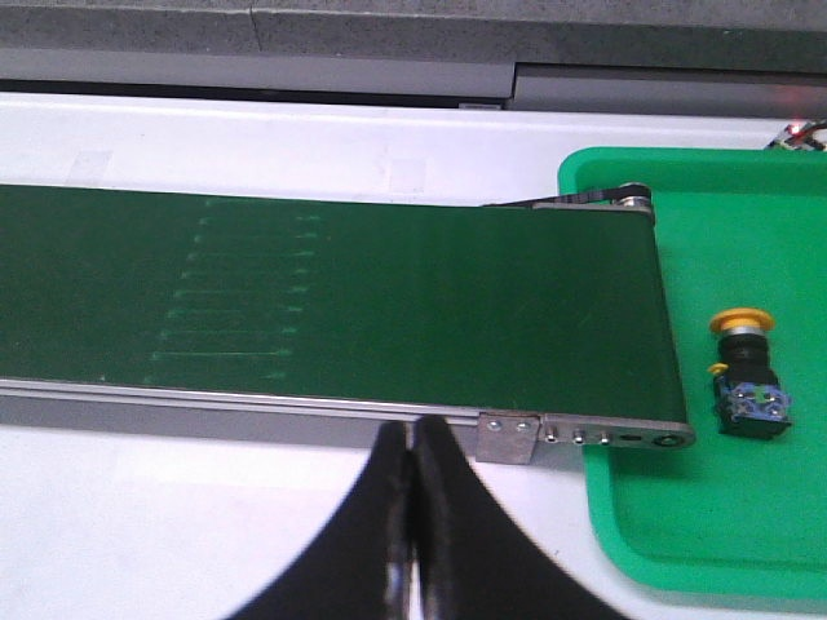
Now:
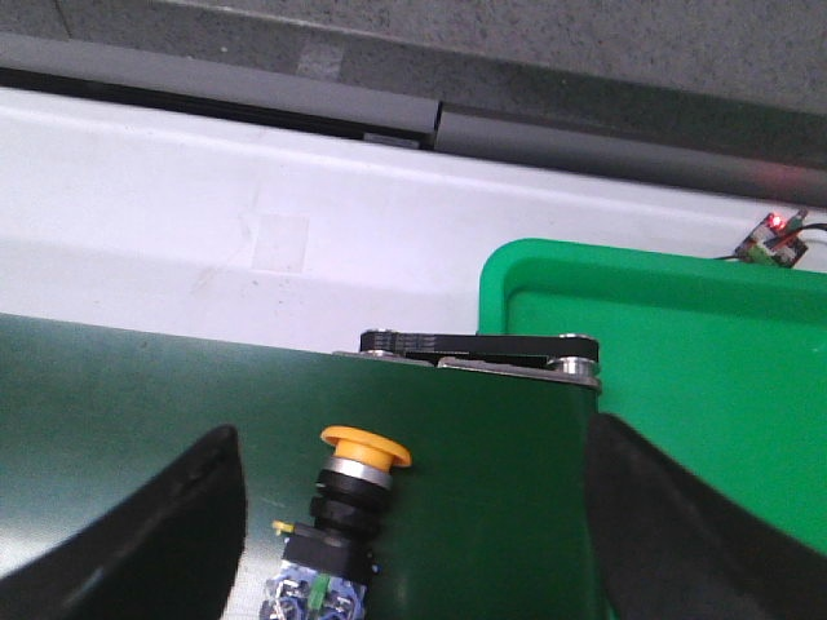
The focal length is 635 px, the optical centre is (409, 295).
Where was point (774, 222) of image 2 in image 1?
[793, 131]
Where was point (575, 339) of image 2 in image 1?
[631, 186]
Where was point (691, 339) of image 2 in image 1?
[732, 212]
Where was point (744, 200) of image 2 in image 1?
[765, 120]
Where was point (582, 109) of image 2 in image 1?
[621, 52]
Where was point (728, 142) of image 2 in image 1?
[739, 65]
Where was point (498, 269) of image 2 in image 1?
[570, 168]
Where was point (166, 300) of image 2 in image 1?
hidden
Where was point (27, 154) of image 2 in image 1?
[230, 137]
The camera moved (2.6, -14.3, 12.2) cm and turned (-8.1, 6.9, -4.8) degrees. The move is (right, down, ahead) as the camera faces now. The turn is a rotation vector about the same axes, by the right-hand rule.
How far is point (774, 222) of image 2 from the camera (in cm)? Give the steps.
In image 1: (793, 131)
Lens distortion: small
With the camera's turn undone = (793, 131) rotated by (8.1, -6.9, 4.8) degrees = (724, 75)
Disparity in y = 75 − 222 = -147 px
Pixels from centre = 75 − 295 = -220 px
Depth = (focal length × move down − pixels from centre × move ahead) ÷ disparity = (635 × (-14.3) − (-220) × 12.2) ÷ (-147) = (-9080.5 − (-2684)) ÷ (-147) = -6396.5 ÷ (-147) = 43.5 cm
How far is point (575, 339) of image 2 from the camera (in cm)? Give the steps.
In image 1: (631, 186)
Lens distortion: small
With the camera's turn undone = (631, 186) rotated by (8.1, -6.9, 4.8) degrees = (566, 112)
Disparity in y = 112 − 339 = -227 px
Pixels from centre = 112 − 295 = -183 px
Depth = (focal length × move down − pixels from centre × move ahead) ÷ disparity = (635 × (-14.3) − (-183) × 12.2) ÷ (-227) = (-9080.5 − (-2232.6)) ÷ (-227) = -6847.9 ÷ (-227) = 30.2 cm
